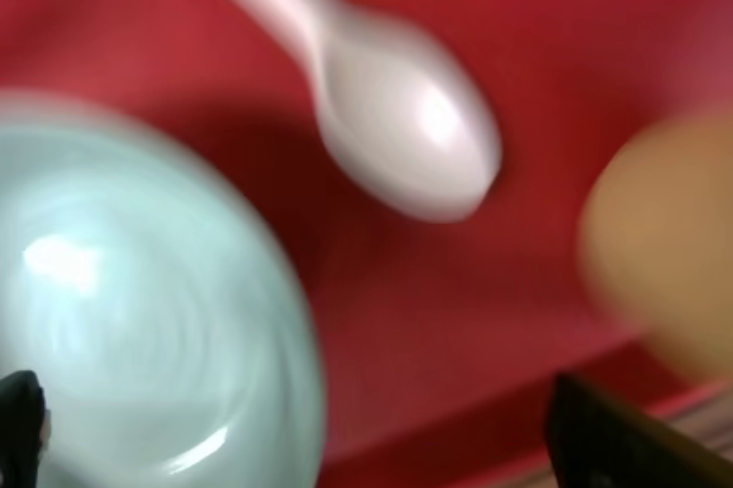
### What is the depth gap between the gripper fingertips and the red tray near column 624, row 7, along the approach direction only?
82 mm

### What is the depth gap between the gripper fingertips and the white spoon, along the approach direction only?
65 mm

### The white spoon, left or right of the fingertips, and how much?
right by 29 mm

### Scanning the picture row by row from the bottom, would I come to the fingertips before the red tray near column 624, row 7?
yes

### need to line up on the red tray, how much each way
right by 86 mm, then up by 55 mm

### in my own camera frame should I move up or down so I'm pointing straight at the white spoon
up

